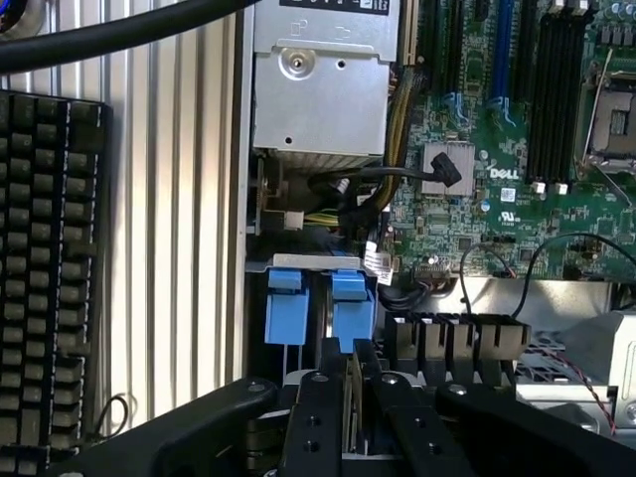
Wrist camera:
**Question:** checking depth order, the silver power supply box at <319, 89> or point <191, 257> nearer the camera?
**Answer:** the silver power supply box at <319, 89>

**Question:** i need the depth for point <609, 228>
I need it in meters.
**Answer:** 0.357 m

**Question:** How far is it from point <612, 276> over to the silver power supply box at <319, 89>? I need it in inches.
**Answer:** 13.5 in

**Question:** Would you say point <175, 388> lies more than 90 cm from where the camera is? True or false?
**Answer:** false

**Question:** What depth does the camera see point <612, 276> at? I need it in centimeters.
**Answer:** 36.0 cm

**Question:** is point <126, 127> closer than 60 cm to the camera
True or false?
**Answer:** true

